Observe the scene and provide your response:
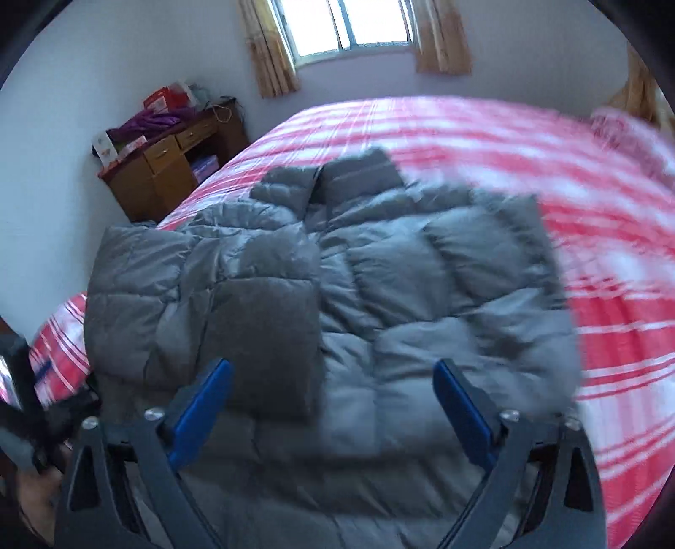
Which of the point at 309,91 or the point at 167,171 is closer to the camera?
the point at 167,171

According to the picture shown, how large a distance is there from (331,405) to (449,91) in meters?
2.141

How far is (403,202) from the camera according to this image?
0.817 feet

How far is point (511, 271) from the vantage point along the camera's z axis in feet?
0.481

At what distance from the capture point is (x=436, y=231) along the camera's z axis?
186 millimetres

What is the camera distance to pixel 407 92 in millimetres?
1474

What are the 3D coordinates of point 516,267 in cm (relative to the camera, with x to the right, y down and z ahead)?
(13.0, -1.5, 14.7)

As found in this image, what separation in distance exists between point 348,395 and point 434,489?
0.071 metres

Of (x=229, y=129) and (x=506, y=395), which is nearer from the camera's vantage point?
(x=506, y=395)

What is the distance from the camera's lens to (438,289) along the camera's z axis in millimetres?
164

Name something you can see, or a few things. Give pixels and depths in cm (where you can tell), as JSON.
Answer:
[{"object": "red-and-white plaid bed", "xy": [591, 237]}, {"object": "grey quilted puffer jacket", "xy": [380, 296], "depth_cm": 17.0}]

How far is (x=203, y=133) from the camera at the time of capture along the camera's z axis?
4.920 ft

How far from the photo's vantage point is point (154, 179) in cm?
120.0

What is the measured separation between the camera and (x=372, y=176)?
0.289 meters

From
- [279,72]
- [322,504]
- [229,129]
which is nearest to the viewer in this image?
[322,504]

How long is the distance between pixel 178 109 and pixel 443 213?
1.979m

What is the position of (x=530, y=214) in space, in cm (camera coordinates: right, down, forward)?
(16.5, -6.0, 16.0)

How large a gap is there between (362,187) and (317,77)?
1971 millimetres
